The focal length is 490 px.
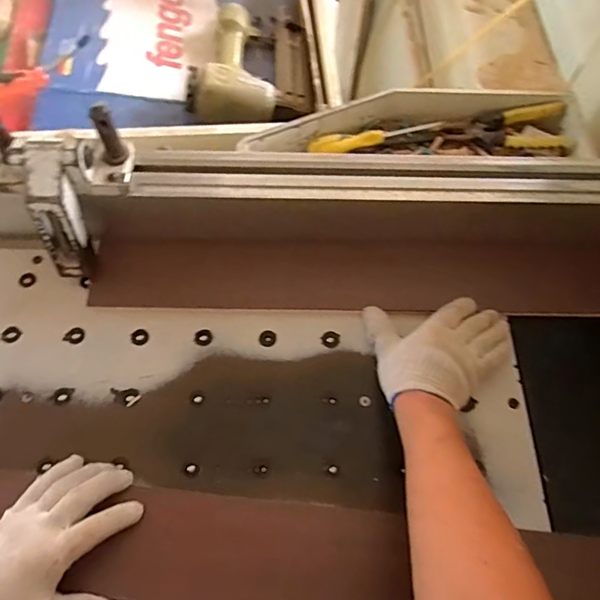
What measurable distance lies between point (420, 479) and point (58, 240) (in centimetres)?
48.3

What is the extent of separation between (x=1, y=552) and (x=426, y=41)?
44.99 inches

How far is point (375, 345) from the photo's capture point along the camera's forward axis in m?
0.59

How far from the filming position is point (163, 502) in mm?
505

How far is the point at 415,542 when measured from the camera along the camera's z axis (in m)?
0.42

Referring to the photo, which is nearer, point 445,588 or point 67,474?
point 445,588

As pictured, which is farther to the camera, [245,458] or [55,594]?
[245,458]

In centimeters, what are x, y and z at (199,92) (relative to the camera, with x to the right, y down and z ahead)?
(-15.6, -32.0, 75.9)

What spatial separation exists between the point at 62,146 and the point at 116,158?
6.0cm

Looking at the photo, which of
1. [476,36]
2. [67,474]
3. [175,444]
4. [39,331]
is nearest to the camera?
[67,474]

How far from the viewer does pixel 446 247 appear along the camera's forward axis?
2.137 ft

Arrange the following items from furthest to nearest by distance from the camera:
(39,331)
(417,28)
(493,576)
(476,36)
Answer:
(417,28) > (476,36) > (39,331) > (493,576)

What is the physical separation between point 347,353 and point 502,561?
28.7cm

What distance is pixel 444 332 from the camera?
560mm

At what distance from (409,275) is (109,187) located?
0.40 m

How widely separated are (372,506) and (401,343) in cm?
18.0

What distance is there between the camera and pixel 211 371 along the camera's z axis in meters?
0.58

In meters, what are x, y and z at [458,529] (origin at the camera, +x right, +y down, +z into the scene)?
(0.127, 0.184, 0.393)

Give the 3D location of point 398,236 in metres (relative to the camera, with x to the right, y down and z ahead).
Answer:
(0.135, -0.087, 0.672)

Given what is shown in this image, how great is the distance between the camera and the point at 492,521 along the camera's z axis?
1.282 feet

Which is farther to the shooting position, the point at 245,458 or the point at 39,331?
the point at 39,331

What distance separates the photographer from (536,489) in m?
0.54

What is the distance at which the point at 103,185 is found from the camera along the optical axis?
0.56 m
